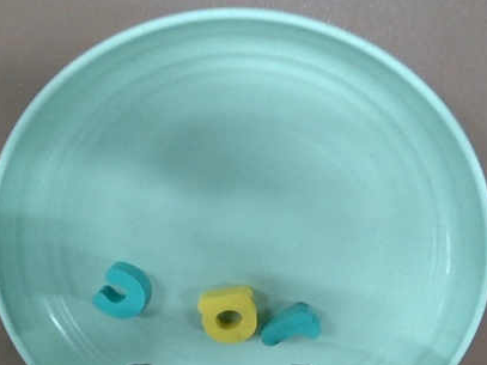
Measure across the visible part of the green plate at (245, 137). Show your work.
True size ≈ 19.4 cm
Edge pixels: (22, 117), (459, 361)
Size in pixels = √((459 − 22)² + (361 − 117)²) = 501 px
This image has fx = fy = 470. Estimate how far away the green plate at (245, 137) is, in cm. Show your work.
Distance = focal length × true size ÷ size in pixels = 470 × 19.4 ÷ 501 = 18.2 cm
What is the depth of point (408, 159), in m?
0.182
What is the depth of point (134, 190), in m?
0.193
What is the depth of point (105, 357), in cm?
21.4
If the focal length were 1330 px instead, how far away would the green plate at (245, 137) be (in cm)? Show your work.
Distance = focal length × true size ÷ size in pixels = 1330 × 19.4 ÷ 501 = 51.5 cm
